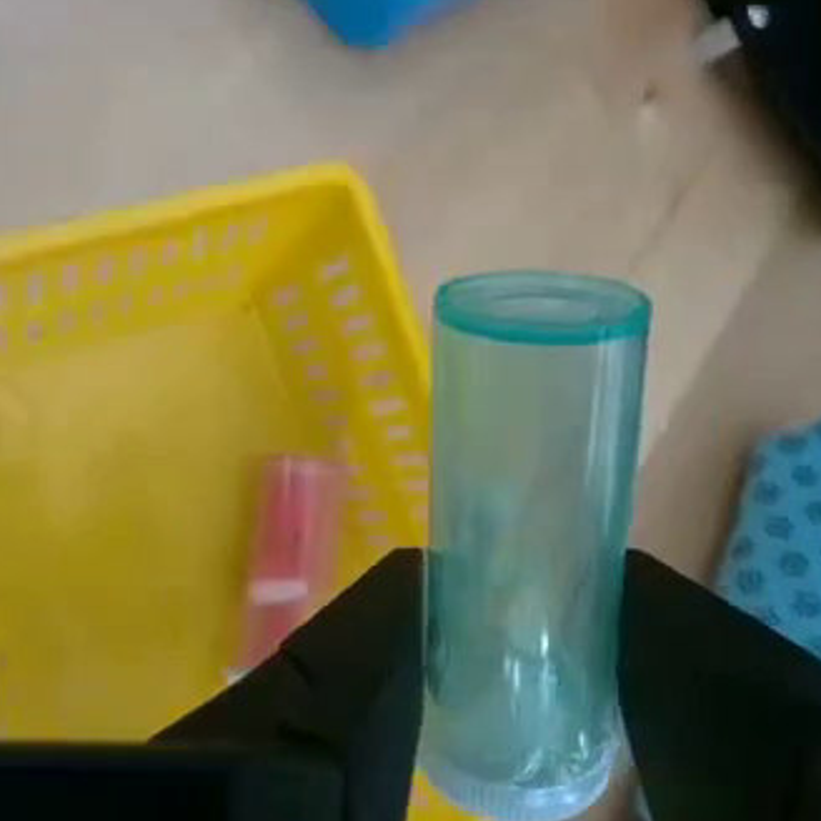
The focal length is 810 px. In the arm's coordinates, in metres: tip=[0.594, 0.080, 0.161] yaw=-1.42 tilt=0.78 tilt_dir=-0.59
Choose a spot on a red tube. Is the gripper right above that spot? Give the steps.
Red tube: pixel (289, 559)
Going straight down, the gripper lands at: (194, 598)
Error right in the image ~ 0.016 m
Error up in the image ~ 0.010 m
Image right, in the arm's axes = (cos(yaw), sin(yaw)) = (cos(-1.42), sin(-1.42)) = (0.150, -0.989)
Image up, in the arm's axes = (-sin(yaw), cos(yaw)) = (0.989, 0.150)
Move = error right * image right + error up * image up = 0.016 * (0.150, -0.989) + 0.010 * (0.989, 0.150) = (0.012, -0.014) m
Target = tip + move = (0.594, 0.080) + (0.012, -0.014) = (0.606, 0.066) m
Distance to move = sqrt(0.012**2 + (-0.014)**2) = 0.018 m
Lined up (within 0.02 m)? 0.018 < 0.02, so yes
